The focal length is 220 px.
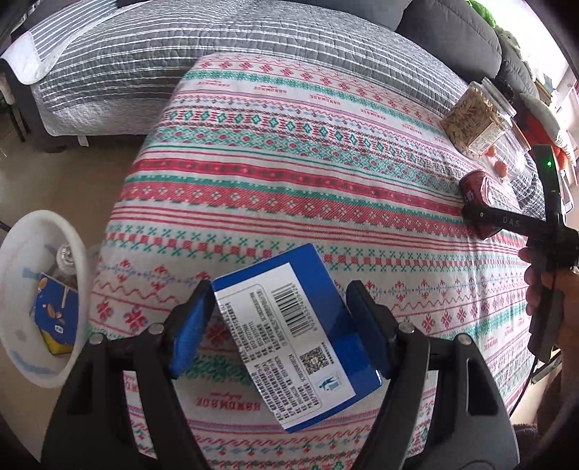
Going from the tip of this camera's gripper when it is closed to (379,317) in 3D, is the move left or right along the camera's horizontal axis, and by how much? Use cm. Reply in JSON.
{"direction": "right", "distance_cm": 4.0}

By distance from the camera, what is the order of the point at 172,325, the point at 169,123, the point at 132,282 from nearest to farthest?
the point at 172,325 → the point at 132,282 → the point at 169,123

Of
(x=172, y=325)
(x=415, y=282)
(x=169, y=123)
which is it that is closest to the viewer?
(x=172, y=325)

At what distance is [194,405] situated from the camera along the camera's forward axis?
0.321 ft

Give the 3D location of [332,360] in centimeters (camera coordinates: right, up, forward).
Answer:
(2.3, -6.0, 8.6)

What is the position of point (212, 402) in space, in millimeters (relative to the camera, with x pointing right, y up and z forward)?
(-42, -108, 101)

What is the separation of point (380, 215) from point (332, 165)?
64 mm

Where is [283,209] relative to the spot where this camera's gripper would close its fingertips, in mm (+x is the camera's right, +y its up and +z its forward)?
(3, 48, 37)

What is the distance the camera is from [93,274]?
124 millimetres

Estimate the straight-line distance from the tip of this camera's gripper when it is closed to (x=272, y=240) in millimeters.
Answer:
36

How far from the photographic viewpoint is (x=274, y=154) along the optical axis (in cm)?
18.9

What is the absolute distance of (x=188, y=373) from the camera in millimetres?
107

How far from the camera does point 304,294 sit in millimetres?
100

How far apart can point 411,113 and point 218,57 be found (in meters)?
0.312

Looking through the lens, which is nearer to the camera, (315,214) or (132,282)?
(132,282)

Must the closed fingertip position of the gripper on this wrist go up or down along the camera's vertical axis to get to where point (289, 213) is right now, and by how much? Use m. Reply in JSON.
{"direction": "up", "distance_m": 0.046}

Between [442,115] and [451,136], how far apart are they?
81 mm

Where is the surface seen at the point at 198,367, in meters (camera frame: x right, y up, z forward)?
(-0.050, -0.086, 0.110)

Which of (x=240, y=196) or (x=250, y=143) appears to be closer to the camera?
(x=240, y=196)

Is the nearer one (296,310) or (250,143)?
(296,310)

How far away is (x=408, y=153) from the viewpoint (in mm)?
235

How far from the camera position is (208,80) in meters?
0.224

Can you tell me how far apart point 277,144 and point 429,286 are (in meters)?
0.190

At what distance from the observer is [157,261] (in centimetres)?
13.3

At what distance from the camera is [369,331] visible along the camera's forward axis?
0.081m

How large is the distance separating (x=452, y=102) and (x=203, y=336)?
1.822 feet

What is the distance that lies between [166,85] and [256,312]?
0.429 metres
